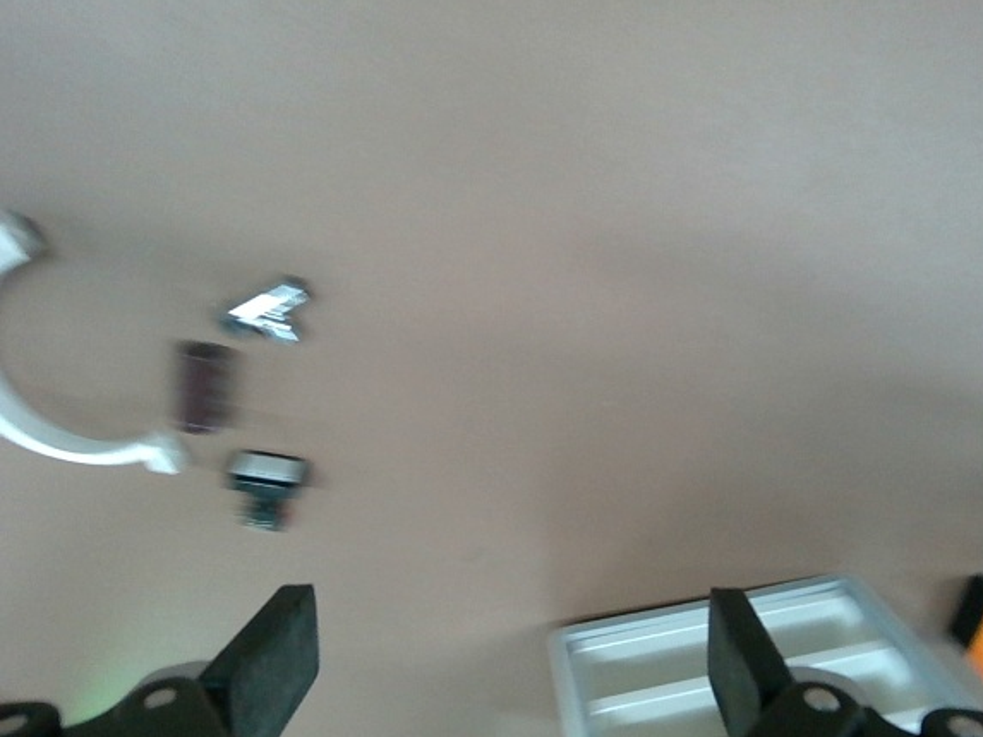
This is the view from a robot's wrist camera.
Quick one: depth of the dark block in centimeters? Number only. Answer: 46.4
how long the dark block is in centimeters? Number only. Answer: 6.7
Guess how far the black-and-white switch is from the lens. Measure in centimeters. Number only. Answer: 48.9
